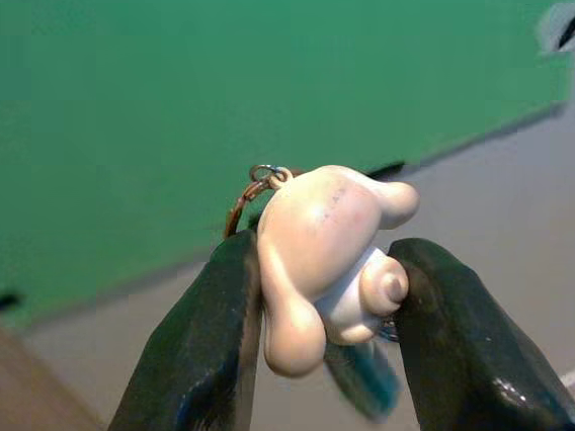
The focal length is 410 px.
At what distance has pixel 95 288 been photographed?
1.302 feet

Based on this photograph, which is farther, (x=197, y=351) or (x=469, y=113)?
(x=469, y=113)

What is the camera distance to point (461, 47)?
0.369 metres

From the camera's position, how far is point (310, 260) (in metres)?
0.081

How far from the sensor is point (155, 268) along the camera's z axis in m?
0.401

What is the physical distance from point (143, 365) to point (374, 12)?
34.4 cm

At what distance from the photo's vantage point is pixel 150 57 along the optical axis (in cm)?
30.8

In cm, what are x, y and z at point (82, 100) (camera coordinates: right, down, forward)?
(-15.4, -8.6, 31.1)

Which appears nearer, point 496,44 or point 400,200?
point 400,200

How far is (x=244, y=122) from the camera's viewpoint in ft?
1.151

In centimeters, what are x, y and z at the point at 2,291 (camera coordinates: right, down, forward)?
(-25.7, 6.9, 37.4)

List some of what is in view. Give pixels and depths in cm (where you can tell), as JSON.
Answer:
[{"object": "cream figure keychain", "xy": [326, 254], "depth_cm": 8.1}, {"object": "thin ring", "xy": [254, 169]}]

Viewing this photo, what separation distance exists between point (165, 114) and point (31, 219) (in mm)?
144

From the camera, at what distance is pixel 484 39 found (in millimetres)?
372

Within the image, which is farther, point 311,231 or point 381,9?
point 381,9

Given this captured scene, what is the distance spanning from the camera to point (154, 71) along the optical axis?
1.027 ft

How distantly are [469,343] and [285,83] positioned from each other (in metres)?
0.312

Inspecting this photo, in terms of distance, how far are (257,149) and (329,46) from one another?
105 mm
